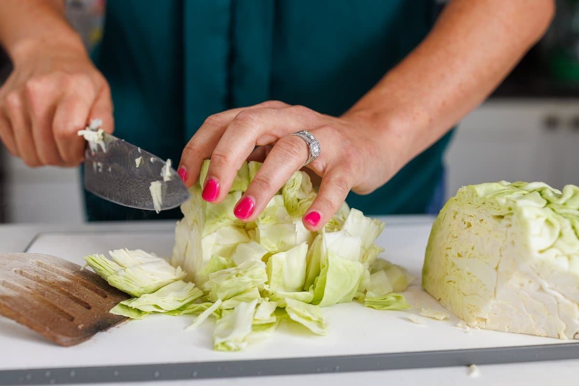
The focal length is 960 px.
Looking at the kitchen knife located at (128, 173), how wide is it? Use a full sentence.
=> Measured across, the kitchen knife located at (128, 173) comes to 2.0 inches.
